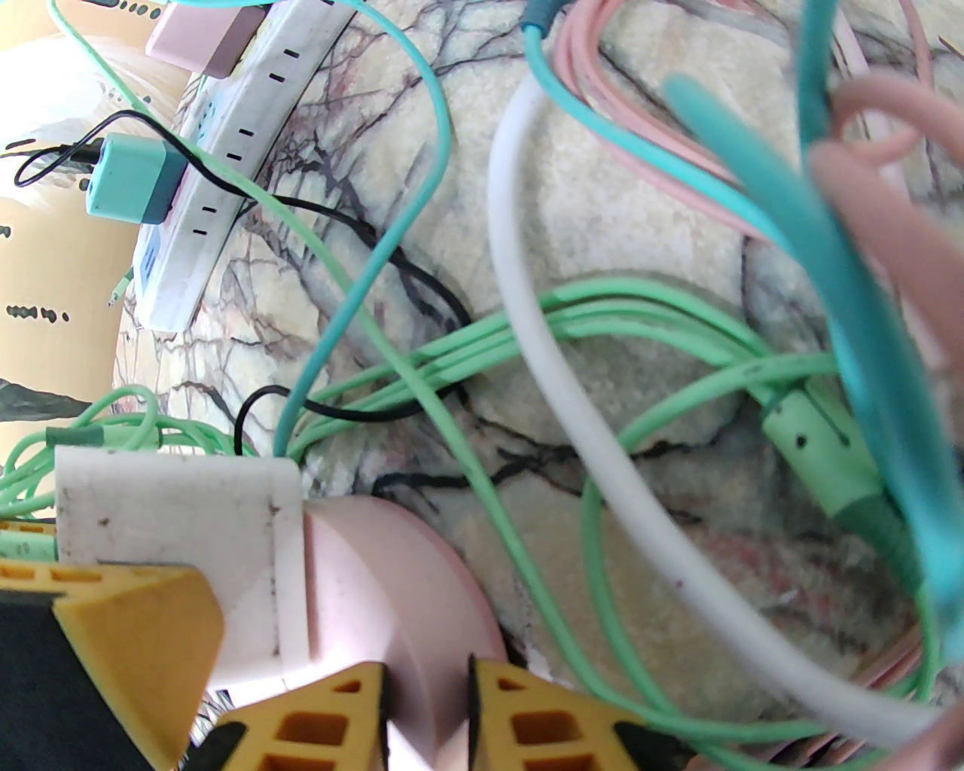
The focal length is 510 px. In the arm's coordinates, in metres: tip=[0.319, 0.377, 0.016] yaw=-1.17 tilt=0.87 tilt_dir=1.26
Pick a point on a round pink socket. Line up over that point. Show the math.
Round pink socket: pixel (383, 580)
Where the gripper would land: (445, 641)
Offset right in the picture ~ -0.012 m
Offset up in the picture ~ 0.012 m
Picture right, in the arm's axes = (cos(yaw), sin(yaw)) = (cos(-1.17), sin(-1.17)) = (0.390, -0.921)
Picture up, in the arm's axes = (-sin(yaw), cos(yaw)) = (0.921, 0.390)
Move = offset right * picture right + offset up * picture up = -0.012 * (0.390, -0.921) + 0.012 * (0.921, 0.390) = (0.006, 0.016) m
New position = tip + move = (0.319, 0.377) + (0.006, 0.016) = (0.325, 0.393) m
Length of the move = sqrt(0.006**2 + 0.016**2) = 0.017 m
Lined up before the move (within 0.02 m)? 0.017 < 0.02, so yes
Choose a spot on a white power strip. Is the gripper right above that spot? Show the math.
White power strip: pixel (223, 138)
Where the gripper would land: (445, 641)
Offset right in the picture ~ -0.129 m
Offset up in the picture ~ 0.167 m
Picture right, in the arm's axes = (cos(yaw), sin(yaw)) = (cos(-1.17), sin(-1.17)) = (0.390, -0.921)
Picture up, in the arm's axes = (-sin(yaw), cos(yaw)) = (0.921, 0.390)
Move = offset right * picture right + offset up * picture up = -0.129 * (0.390, -0.921) + 0.167 * (0.921, 0.390) = (0.103, 0.184) m
New position = tip + move = (0.319, 0.377) + (0.103, 0.184) = (0.422, 0.561) m
Length of the move = sqrt(0.103**2 + 0.184**2) = 0.211 m
Lined up (within 0.02 m)? 0.211 >= 0.02, so no
